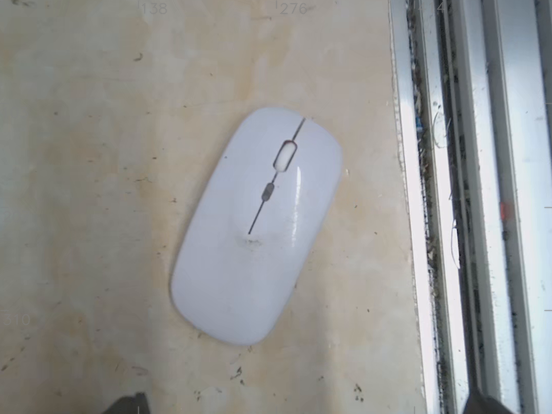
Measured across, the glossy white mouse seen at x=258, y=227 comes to 5.9 cm.
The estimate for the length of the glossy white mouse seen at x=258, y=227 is 11.3 cm.
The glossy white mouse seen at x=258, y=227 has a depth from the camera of 17.4 cm.
